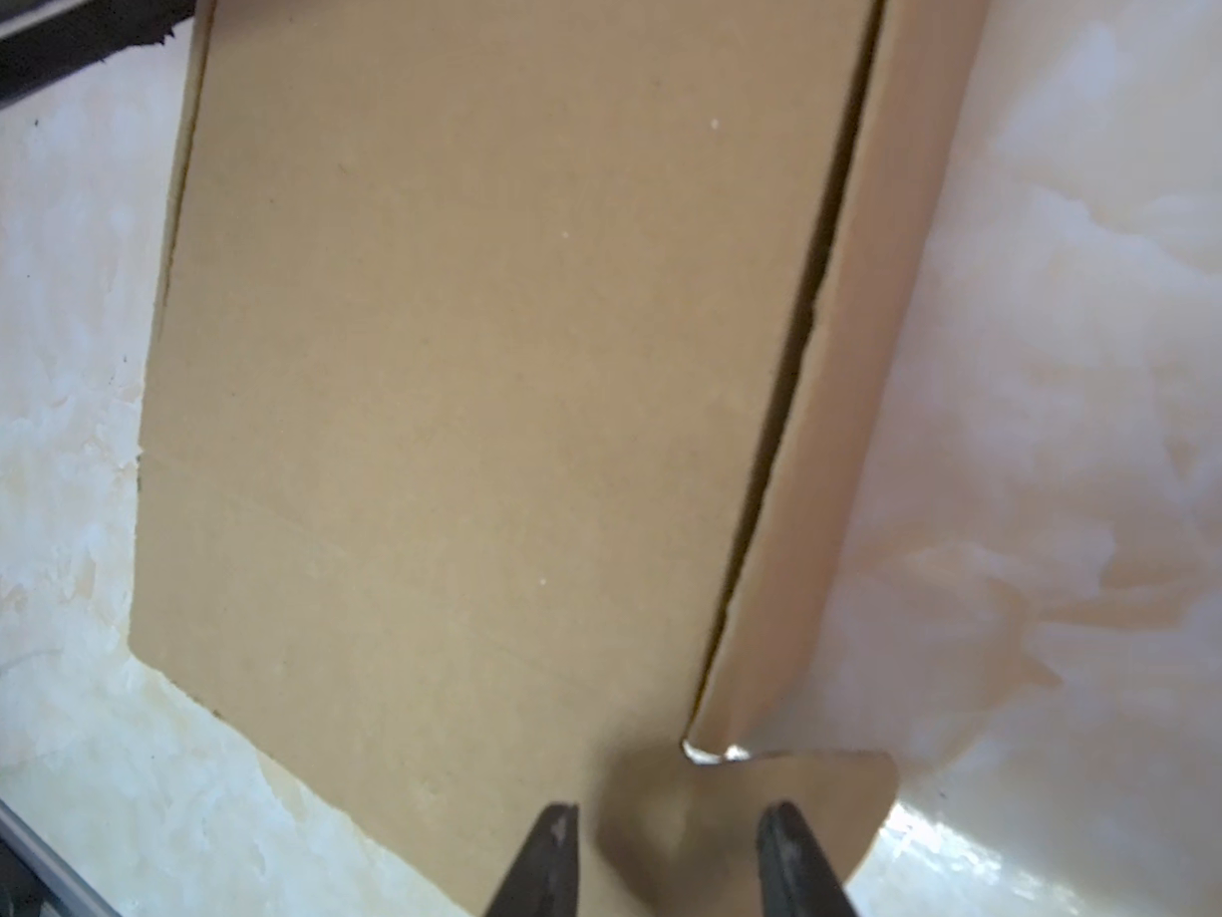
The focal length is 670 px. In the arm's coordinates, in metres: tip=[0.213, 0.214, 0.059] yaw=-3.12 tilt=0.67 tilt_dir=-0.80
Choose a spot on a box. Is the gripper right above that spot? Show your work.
Box: pixel (488, 327)
Where the gripper would land: (656, 844)
Error right in the picture ≈ -0.028 m
Error up in the picture ≈ 0.071 m
Picture right, in the arm's axes = (cos(yaw), sin(yaw)) = (cos(-3.12), sin(-3.12)) = (-1.000, -0.022)
Picture up, in the arm's axes = (-sin(yaw), cos(yaw)) = (0.022, -1.000)
Move = error right × picture right + error up × picture up = -0.028 × (-1.000, -0.022) + 0.071 × (0.022, -1.000) = (0.030, -0.070) m
New position = tip + move = (0.213, 0.214) + (0.030, -0.070) = (0.243, 0.144) m
Length of the move = √(0.030² + (-0.070)²) = 0.076 m
Lined up (within 0.02 m)? 0.076 ≥ 0.02, so no
